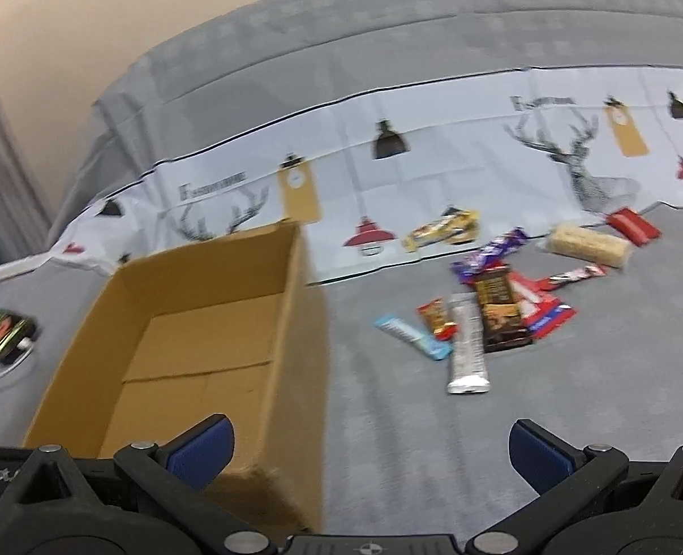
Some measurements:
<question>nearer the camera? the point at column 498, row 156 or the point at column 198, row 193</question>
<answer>The point at column 498, row 156 is closest.</answer>
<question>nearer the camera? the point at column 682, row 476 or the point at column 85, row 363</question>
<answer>The point at column 682, row 476 is closest.</answer>
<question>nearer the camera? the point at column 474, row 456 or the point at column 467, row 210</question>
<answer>The point at column 474, row 456 is closest.</answer>
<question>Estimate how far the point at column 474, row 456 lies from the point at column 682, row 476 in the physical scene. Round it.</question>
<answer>I'd say 0.31 metres.</answer>
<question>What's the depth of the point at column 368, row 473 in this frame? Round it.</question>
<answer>The camera is 0.35 metres from the point at column 368, row 473.</answer>
